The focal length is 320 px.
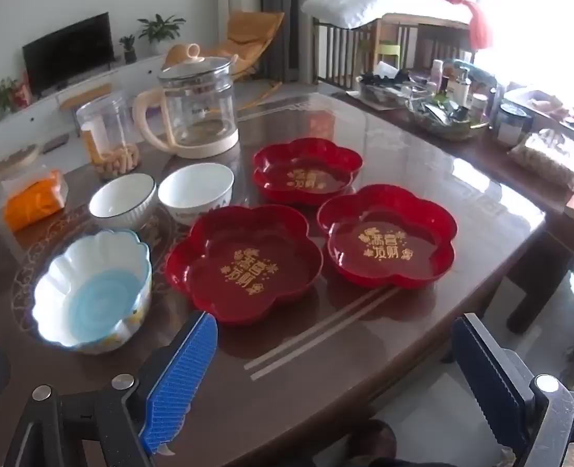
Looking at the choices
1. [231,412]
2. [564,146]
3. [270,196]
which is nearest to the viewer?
[231,412]

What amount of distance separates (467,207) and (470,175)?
11.1cm

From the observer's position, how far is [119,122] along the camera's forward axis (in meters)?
0.540

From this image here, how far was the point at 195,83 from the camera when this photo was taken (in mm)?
520

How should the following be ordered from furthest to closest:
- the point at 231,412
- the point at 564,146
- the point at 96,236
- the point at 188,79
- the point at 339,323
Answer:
the point at 564,146, the point at 188,79, the point at 96,236, the point at 339,323, the point at 231,412

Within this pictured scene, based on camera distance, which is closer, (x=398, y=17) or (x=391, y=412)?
(x=391, y=412)

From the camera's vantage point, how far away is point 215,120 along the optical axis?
0.590 meters

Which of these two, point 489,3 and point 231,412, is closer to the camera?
point 231,412

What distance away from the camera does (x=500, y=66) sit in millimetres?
2278

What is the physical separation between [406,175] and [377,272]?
24.2 cm

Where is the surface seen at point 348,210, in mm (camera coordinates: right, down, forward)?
(84, -31, 432)

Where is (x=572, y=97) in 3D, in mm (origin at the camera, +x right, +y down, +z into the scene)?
(2465, -1214, 1788)

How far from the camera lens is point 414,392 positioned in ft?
2.431

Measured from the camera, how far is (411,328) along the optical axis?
31.1cm

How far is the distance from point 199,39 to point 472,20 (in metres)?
2.419

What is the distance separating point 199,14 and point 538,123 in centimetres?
286.9

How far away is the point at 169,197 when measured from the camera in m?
0.448

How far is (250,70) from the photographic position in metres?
2.619

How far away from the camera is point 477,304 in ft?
1.140

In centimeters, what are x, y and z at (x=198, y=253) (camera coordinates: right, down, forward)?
(-11.1, 2.5, 39.3)

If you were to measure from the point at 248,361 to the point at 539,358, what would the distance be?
0.914 meters

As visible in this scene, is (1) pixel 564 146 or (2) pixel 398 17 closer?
(1) pixel 564 146

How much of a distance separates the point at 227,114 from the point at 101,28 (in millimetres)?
2561
